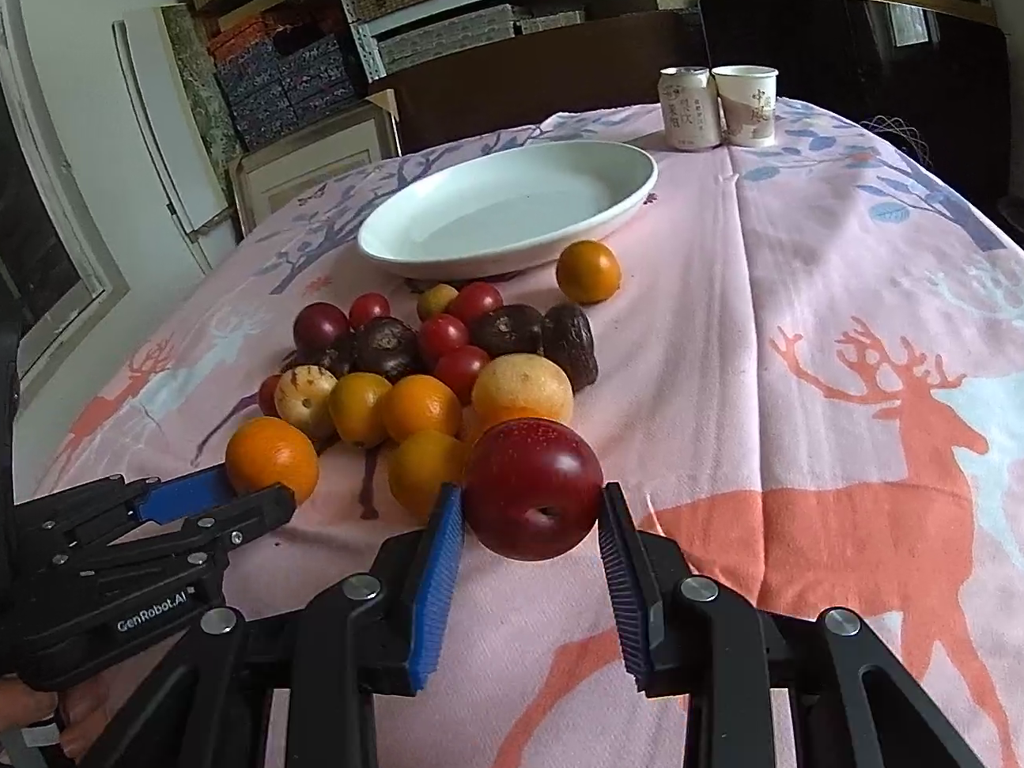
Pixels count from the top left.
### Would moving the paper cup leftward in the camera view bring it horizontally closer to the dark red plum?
yes

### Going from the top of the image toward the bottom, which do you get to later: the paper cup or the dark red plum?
the dark red plum

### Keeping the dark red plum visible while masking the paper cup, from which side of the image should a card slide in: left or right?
right

